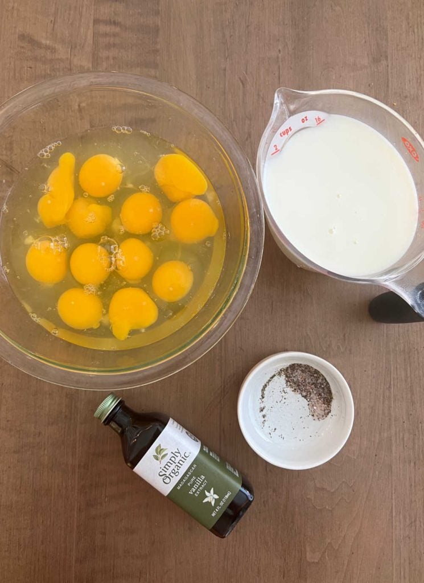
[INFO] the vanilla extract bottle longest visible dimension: 0.135 meters.
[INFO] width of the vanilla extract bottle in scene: 0.048 meters.
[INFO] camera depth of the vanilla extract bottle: 0.536 meters.
